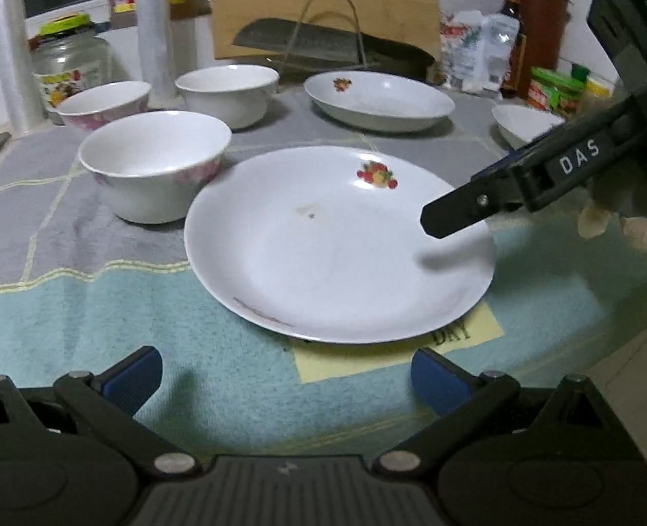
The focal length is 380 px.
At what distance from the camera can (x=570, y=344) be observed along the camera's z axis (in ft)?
0.656

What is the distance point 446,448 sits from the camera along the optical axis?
0.211 feet

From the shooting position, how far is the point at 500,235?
0.277m

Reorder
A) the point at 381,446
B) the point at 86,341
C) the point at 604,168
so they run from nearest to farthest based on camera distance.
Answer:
the point at 604,168, the point at 381,446, the point at 86,341

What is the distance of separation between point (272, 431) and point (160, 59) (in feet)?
1.582

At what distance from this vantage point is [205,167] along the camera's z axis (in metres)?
0.226

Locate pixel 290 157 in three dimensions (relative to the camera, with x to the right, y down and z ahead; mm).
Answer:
(-24, -79, 277)

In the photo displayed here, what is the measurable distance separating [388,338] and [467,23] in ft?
2.032

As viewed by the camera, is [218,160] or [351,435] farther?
[218,160]

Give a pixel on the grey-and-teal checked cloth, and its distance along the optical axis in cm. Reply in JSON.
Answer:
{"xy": [35, 326], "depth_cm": 17.7}

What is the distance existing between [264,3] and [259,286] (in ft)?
1.401

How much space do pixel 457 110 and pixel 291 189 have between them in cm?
35.6

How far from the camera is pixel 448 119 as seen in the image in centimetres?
46.3

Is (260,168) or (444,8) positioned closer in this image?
(260,168)

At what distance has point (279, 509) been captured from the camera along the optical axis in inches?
1.85

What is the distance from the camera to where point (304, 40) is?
18.25 inches

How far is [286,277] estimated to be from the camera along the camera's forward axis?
22.2cm

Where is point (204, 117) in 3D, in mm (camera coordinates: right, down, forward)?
(-92, -114, 275)
